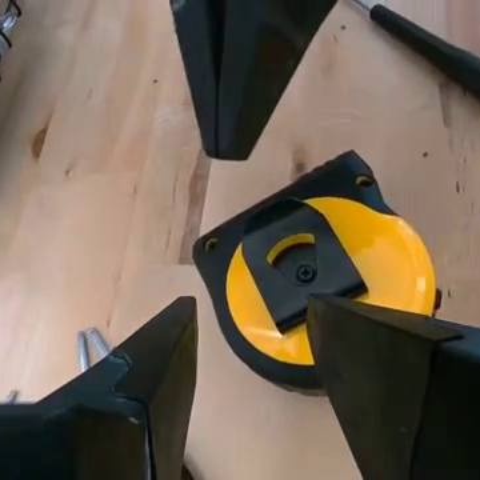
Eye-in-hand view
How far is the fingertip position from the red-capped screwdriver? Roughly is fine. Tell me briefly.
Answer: The gap is 174mm.
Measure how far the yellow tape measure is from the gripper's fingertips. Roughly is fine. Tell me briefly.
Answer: The fingertips are 42mm from the yellow tape measure.
